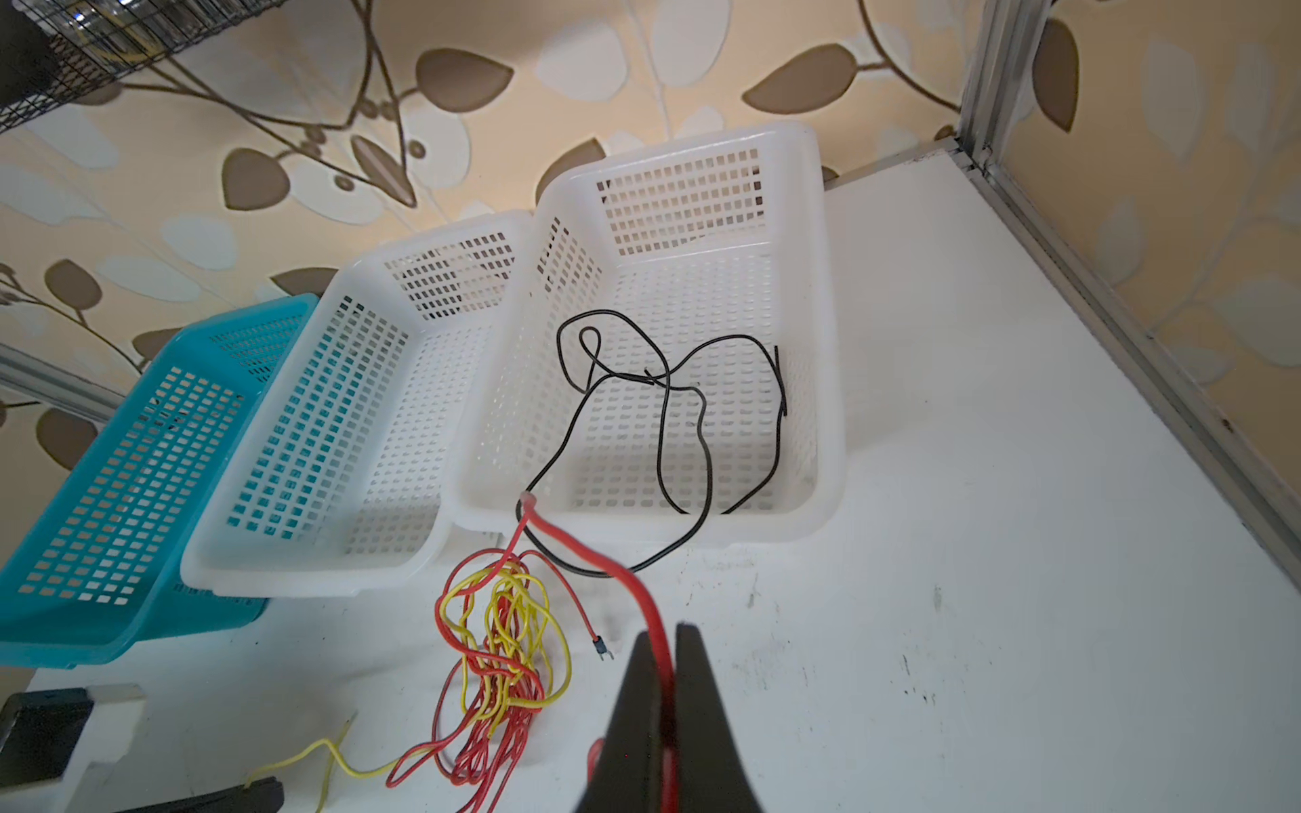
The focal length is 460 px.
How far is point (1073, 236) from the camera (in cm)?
42.3
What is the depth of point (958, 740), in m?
0.253
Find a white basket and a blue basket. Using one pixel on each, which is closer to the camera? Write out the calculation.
White basket: pixel (322, 517), depth ≈ 44.9 cm
Blue basket: pixel (196, 387), depth ≈ 58.2 cm
Depths: 44.9 < 58.2
Answer: white basket
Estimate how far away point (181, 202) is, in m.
0.460
